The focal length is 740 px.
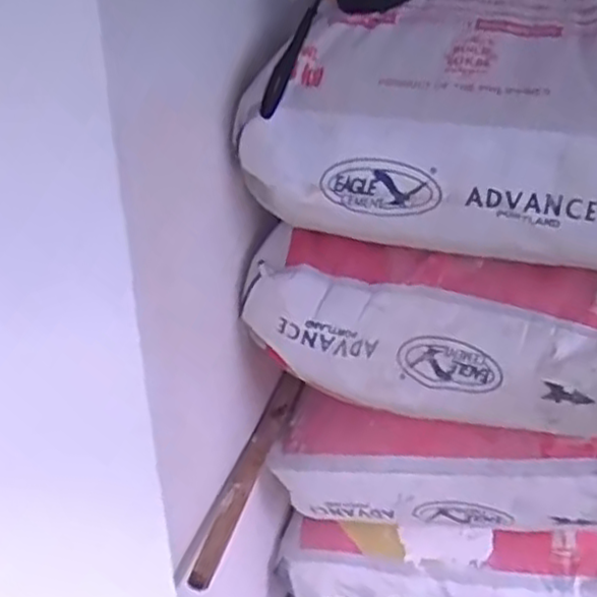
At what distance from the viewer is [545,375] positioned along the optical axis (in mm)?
590

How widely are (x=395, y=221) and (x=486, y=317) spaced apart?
4.38 inches

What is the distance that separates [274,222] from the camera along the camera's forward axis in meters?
0.65

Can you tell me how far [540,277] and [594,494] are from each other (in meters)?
0.20

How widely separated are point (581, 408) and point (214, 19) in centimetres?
43.4

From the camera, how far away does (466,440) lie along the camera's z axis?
671mm

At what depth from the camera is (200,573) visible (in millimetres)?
609

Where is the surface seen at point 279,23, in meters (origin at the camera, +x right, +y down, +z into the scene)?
(-0.016, -0.227, 0.610)

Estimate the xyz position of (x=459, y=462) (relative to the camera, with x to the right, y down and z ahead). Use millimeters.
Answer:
(148, 151, 684)

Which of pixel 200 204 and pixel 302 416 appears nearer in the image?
pixel 200 204

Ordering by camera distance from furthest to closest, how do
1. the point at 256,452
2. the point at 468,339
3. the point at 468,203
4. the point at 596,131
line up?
the point at 256,452, the point at 468,339, the point at 468,203, the point at 596,131

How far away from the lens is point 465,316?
61.0cm

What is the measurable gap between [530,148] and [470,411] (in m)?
0.23

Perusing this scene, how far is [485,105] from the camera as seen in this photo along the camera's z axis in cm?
52.7

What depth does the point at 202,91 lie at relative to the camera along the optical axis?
61.8cm

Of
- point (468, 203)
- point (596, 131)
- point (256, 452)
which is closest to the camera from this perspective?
point (596, 131)

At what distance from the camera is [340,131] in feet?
1.84

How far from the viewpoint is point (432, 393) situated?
0.64 meters

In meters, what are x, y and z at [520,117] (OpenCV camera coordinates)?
(0.158, -0.129, 0.523)

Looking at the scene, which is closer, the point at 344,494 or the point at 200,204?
the point at 200,204

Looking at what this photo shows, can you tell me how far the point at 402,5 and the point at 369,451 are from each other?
0.40 m

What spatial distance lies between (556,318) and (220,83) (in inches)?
13.28

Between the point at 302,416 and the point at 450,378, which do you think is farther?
the point at 302,416
